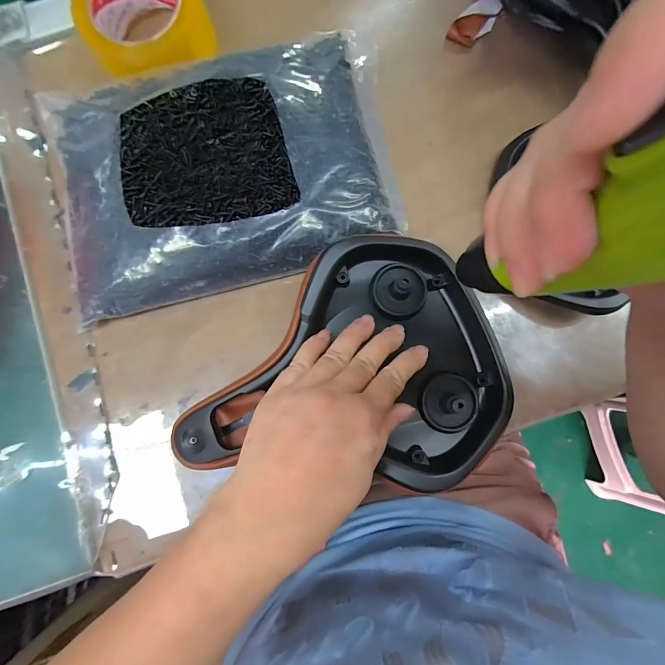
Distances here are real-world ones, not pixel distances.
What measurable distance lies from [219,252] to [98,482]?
22.5 centimetres

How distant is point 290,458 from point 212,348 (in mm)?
155

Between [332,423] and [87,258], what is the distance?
25.8cm

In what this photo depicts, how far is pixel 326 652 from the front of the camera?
0.18 meters

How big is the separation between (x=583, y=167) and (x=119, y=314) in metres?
0.32

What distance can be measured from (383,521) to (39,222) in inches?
16.24

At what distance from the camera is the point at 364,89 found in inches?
12.64

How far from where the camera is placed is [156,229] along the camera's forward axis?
276 mm

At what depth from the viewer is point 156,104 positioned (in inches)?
11.18

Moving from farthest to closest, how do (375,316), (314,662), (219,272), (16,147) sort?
(16,147), (219,272), (375,316), (314,662)

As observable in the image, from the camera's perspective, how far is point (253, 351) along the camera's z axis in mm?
323

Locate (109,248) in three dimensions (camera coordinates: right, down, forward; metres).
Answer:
(-0.182, -0.069, 0.283)

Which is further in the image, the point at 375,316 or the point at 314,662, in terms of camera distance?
the point at 375,316

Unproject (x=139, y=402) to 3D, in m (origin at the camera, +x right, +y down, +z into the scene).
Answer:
(-0.169, 0.061, 0.303)

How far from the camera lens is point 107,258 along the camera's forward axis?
0.933 feet

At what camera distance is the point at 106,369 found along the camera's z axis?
0.31 metres

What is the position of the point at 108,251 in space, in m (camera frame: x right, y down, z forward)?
(-0.184, -0.067, 0.285)

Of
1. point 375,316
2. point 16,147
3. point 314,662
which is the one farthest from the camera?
point 16,147

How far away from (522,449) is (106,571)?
1.468ft

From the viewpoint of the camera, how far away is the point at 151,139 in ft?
0.93

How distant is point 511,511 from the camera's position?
340 millimetres

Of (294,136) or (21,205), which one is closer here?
(294,136)

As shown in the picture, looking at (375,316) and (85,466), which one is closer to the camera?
(375,316)
